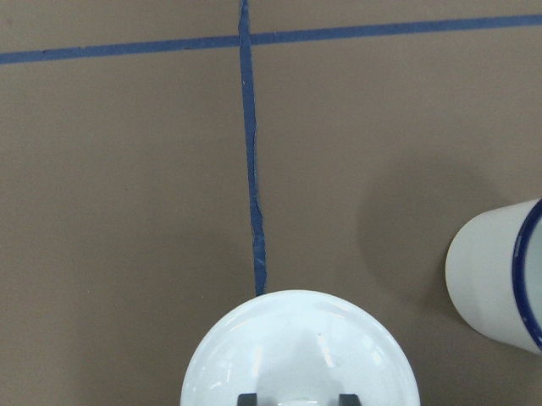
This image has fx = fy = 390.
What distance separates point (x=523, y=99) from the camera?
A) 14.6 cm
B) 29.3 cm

B)

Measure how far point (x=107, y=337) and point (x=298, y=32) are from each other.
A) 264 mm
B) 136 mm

A)

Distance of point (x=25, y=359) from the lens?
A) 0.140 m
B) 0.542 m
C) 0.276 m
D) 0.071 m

C)

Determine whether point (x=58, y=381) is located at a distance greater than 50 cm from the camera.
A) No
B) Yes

A)

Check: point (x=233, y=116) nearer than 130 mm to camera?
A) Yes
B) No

B)

